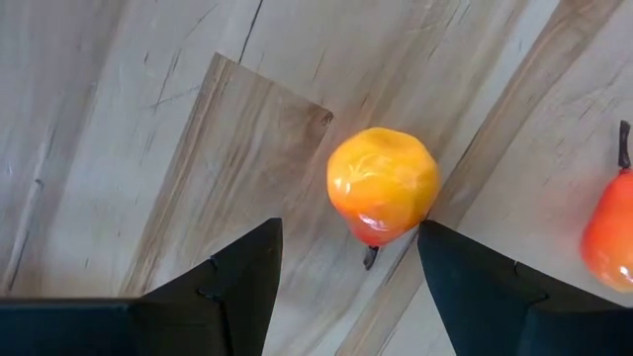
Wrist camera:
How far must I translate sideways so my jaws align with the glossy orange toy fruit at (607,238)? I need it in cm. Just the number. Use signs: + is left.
-7.3
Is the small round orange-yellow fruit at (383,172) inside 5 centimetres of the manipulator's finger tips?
yep
